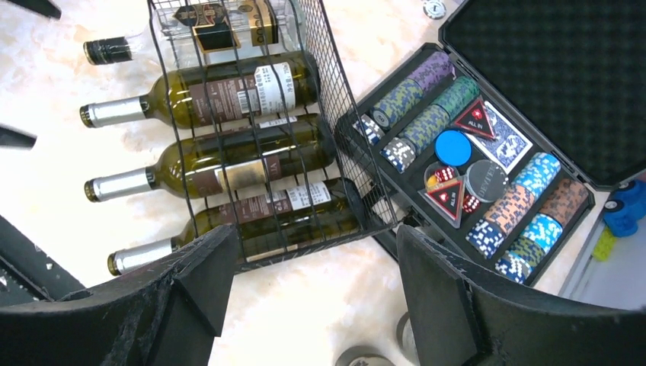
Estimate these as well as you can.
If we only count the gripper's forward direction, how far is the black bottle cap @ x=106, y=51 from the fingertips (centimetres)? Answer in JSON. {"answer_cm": 31.3}
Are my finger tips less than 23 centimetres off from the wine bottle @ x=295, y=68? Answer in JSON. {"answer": false}
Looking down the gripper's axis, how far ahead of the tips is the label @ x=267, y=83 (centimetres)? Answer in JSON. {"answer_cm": 27.9}
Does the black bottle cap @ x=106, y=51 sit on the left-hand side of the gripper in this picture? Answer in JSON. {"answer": true}
